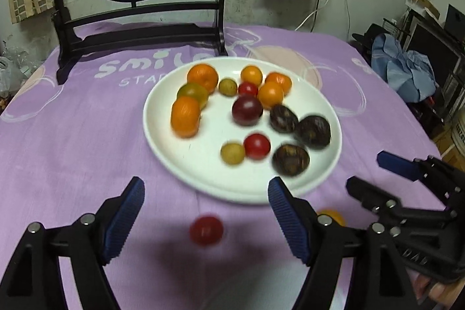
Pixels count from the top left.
From the red tomato at x=257, y=146 to the white plate at x=193, y=159 it is 7.2 centimetres.
To fit around the orange fruit at x=186, y=107, the fingers should spread 3.3 centimetres.
The camera sees the red tomato at x=257, y=146 at a depth of 20.9 centimetres.
At its longest, the orange fruit at x=186, y=107 measures roughly 4.7 centimetres.
